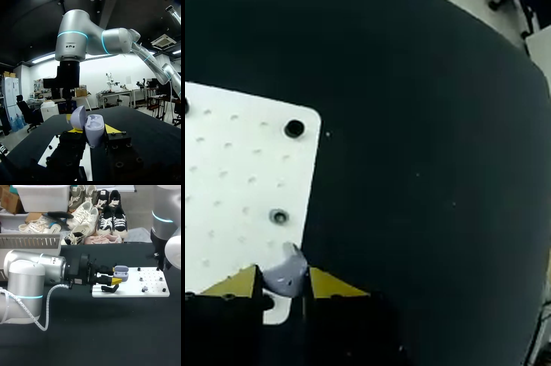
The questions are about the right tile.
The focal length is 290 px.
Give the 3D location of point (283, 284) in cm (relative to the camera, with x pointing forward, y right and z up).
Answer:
(10.8, -3.2, -4.1)

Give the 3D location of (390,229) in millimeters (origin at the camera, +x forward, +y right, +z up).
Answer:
(239, 20, -38)

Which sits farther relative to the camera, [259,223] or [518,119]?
[518,119]

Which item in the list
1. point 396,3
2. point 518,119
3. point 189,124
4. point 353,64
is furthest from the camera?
point 518,119

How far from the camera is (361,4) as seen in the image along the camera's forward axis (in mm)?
243

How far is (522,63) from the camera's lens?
1.212 feet

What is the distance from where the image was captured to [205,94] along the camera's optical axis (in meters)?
0.169

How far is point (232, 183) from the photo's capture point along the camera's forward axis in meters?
0.177

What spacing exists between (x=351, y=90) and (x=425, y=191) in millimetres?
108

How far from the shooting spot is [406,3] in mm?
269

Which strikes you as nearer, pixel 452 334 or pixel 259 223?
pixel 259 223

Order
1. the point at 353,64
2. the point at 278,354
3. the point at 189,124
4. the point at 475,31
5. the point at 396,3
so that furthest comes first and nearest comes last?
the point at 475,31 > the point at 396,3 > the point at 353,64 > the point at 278,354 > the point at 189,124

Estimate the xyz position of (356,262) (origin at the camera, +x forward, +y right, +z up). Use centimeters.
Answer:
(22.4, -0.7, -6.2)

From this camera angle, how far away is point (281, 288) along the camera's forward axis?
108 millimetres

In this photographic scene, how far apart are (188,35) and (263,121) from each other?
0.308 ft

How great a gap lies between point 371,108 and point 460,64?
0.136 m

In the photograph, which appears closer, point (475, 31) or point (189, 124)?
point (189, 124)

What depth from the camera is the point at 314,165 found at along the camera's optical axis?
211 mm

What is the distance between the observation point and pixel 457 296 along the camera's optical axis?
276 millimetres

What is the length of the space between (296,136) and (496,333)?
0.335 m

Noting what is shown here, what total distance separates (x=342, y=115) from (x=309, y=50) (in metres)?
0.060

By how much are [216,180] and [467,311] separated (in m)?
0.276

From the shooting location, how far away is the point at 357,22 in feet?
0.782
